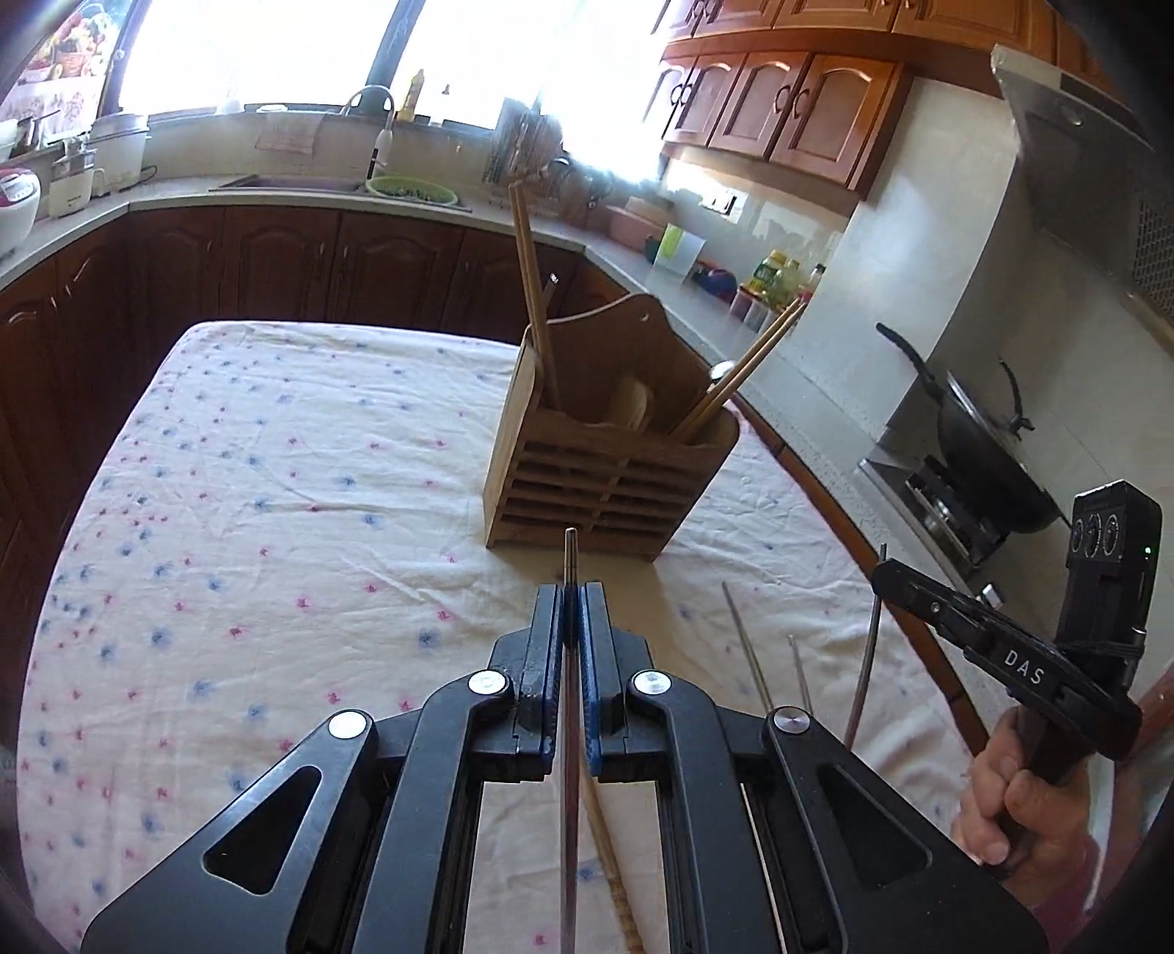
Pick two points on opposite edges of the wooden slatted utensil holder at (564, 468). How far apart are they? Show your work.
True size ≈ 18.4 cm
Opposite edges: (604, 550), (623, 299)
Apparent size = sqrt((623 - 604)^2 + (550 - 299)^2) = 252 px
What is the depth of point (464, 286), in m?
1.22
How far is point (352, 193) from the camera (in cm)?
100.6
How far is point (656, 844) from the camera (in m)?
0.19
